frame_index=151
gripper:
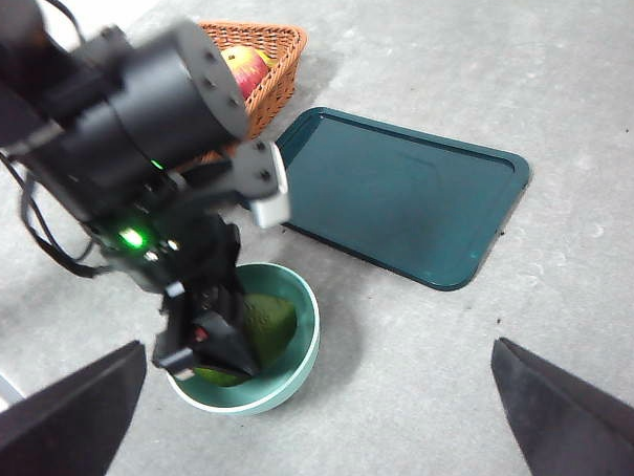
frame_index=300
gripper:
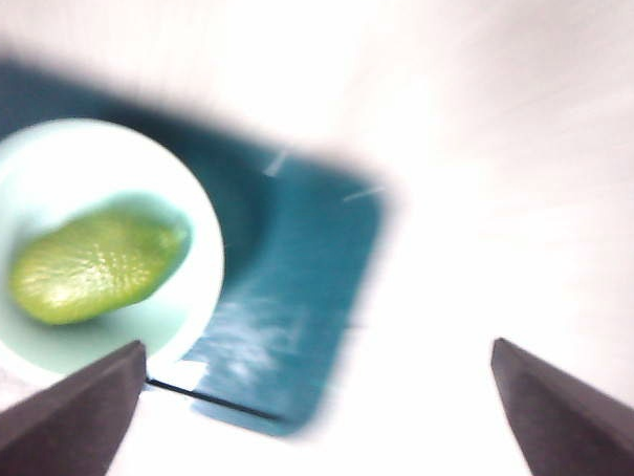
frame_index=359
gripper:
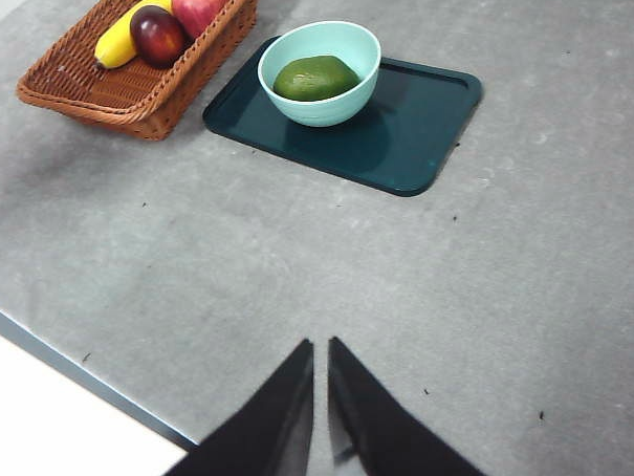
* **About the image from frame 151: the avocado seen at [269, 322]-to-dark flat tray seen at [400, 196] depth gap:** 120mm
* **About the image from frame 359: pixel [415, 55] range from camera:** 530mm
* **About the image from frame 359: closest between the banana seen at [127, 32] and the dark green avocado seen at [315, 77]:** The dark green avocado
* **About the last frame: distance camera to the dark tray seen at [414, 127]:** 466mm
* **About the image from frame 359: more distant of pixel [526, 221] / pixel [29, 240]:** Pixel [29, 240]
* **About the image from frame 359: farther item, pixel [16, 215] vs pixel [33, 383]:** Pixel [16, 215]
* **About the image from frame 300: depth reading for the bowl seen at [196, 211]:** 246mm
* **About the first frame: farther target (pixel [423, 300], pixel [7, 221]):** Pixel [7, 221]
